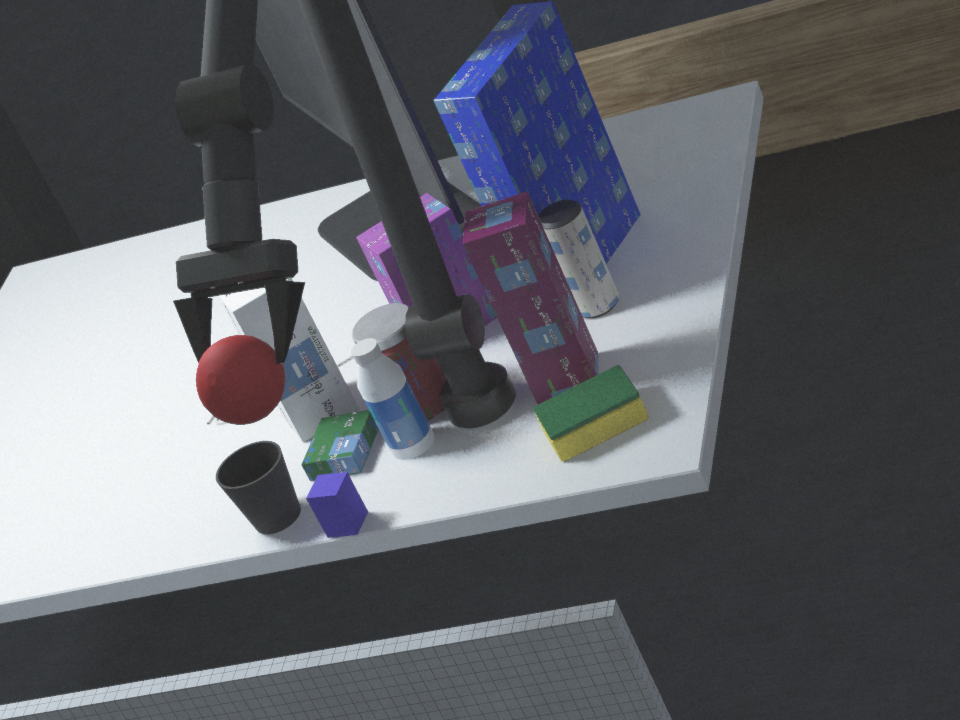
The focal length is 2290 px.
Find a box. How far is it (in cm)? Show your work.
Pixel: (530, 295)
Opposite edges: (489, 204), (569, 387)
Span in the image = sqrt((569 - 489)^2 + (387 - 204)^2) = 200 px
Actual span ≈ 22.2 cm
Distance = focal length * actual span / span in the image = 2290 * 22.2 / 200 = 254.2 cm
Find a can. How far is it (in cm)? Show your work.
Pixel: (579, 257)
Opposite edges: (556, 202), (604, 314)
Span in the image = sqrt((604 - 556)^2 + (314 - 202)^2) = 122 px
Actual span ≈ 14.1 cm
Distance = focal length * actual span / span in the image = 2290 * 14.1 / 122 = 264.7 cm
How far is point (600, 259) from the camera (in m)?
2.575
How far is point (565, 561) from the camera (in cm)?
327.0
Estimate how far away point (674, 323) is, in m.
2.533
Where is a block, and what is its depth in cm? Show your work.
Pixel: (337, 504)
Opposite edges: (321, 475), (353, 534)
Span in the image = sqrt((353 - 321)^2 + (534 - 475)^2) = 67 px
Actual span ≈ 7.1 cm
Distance = focal length * actual span / span in the image = 2290 * 7.1 / 67 = 242.7 cm
